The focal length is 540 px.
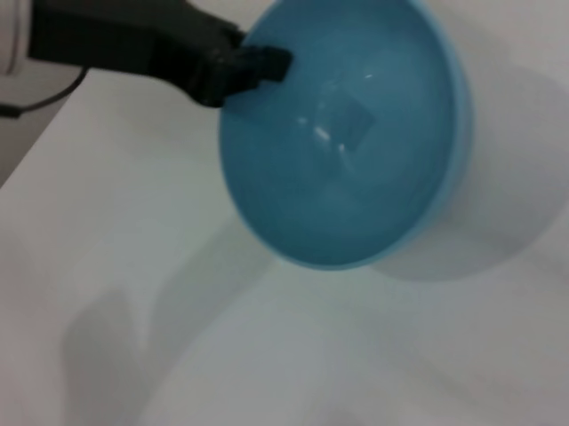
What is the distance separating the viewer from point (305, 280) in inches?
14.12

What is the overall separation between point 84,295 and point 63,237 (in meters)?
0.085

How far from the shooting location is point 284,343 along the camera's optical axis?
0.346 metres

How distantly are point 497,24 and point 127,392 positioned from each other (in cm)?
36.8

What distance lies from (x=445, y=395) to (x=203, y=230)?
8.92 inches

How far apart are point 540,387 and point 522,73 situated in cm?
19.1

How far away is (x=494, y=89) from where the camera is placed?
34.6 centimetres

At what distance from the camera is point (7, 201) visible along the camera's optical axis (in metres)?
0.611

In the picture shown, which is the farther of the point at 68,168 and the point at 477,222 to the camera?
the point at 68,168

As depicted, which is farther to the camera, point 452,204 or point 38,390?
point 38,390

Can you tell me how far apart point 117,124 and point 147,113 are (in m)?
0.041

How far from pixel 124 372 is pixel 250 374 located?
0.379 ft

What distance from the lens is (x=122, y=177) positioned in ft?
1.708

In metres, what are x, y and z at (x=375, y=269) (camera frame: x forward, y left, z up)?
(0.336, -0.053, -0.034)

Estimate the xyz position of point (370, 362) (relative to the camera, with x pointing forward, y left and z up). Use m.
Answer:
(0.311, -0.046, -0.085)

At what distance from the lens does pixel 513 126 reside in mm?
327

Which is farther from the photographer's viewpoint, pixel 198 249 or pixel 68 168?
pixel 68 168

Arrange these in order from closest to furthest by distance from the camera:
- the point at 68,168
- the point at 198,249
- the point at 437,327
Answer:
the point at 437,327 < the point at 198,249 < the point at 68,168

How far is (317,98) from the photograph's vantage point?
13.95 inches

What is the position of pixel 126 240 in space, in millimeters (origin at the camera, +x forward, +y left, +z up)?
(474, 144, -23)

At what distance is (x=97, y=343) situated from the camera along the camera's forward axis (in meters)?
0.435

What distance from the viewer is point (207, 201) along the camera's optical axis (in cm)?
44.3

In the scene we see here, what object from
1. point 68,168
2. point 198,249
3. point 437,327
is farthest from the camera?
point 68,168
